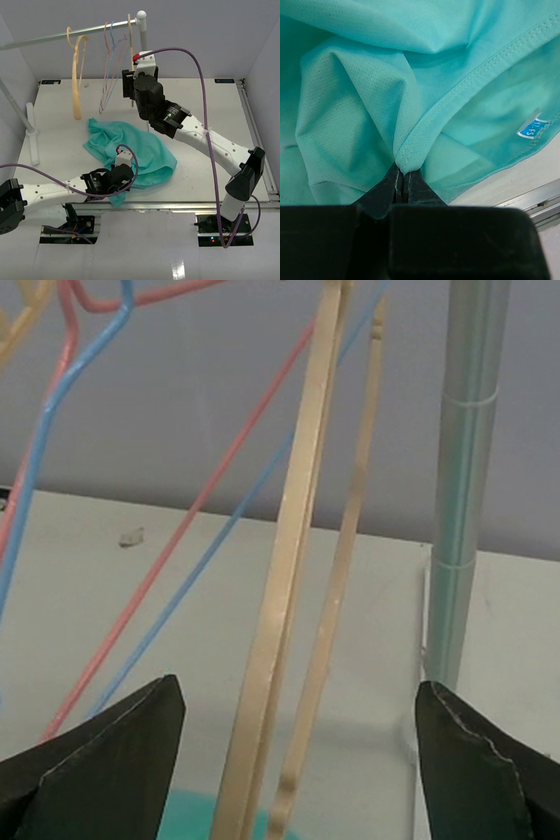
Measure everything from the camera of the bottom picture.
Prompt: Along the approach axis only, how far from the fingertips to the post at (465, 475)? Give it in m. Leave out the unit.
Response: 0.138

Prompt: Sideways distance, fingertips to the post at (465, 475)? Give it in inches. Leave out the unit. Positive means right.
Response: +2.6

